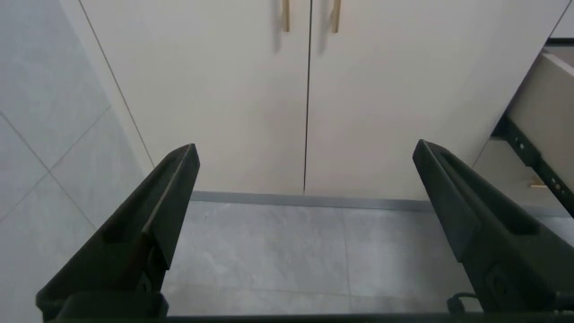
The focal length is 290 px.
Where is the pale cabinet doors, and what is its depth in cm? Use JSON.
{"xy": [224, 90], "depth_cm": 58.9}
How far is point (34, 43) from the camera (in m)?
0.448
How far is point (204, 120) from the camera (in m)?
0.645
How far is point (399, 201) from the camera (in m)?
0.864
